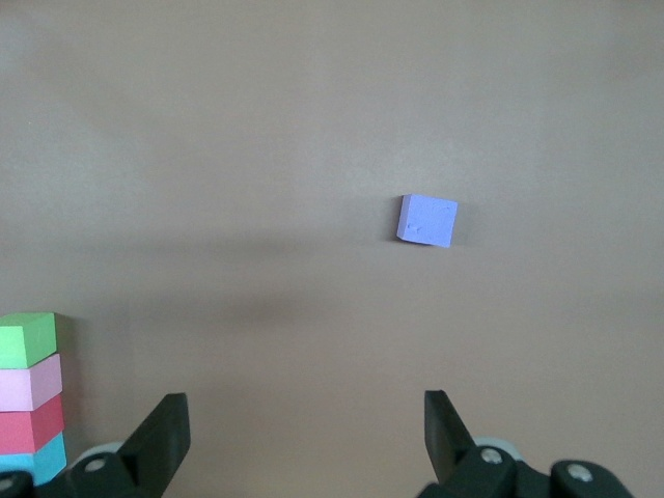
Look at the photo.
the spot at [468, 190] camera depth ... 22.1 in.
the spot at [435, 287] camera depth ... 22.7 in.
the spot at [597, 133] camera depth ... 21.6 in.
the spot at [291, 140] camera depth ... 21.8 in.
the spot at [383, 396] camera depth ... 23.5 in.
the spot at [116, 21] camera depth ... 21.1 in.
